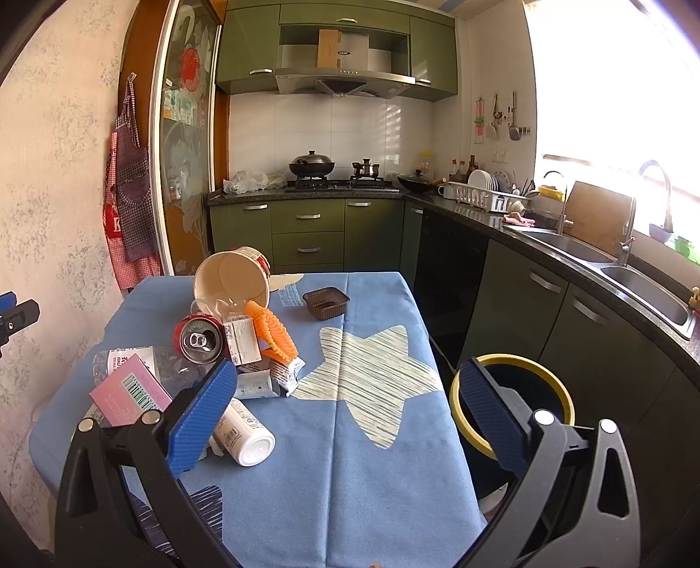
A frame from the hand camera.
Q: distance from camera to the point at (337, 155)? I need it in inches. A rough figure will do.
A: approximately 77 inches
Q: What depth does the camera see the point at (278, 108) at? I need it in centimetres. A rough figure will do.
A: approximately 172 centimetres
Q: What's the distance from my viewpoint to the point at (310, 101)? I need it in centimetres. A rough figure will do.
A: approximately 174 centimetres
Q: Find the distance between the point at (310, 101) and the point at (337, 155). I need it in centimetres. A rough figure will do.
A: approximately 52 centimetres
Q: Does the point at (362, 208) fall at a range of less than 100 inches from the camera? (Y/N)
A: Y
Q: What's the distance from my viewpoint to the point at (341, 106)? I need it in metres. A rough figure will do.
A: approximately 1.80 metres
